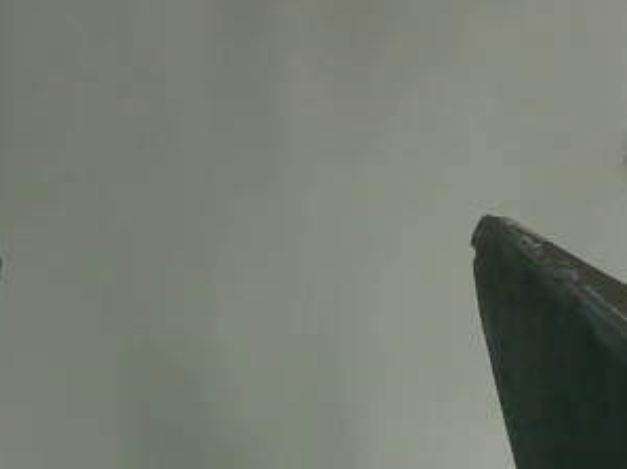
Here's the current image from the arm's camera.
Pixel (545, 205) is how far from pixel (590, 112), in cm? Roughly 4.5 centimeters
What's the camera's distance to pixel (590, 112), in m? Roughly 0.373 meters
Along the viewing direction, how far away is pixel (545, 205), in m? Roughly 0.377 meters
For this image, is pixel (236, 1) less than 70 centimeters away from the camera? Yes
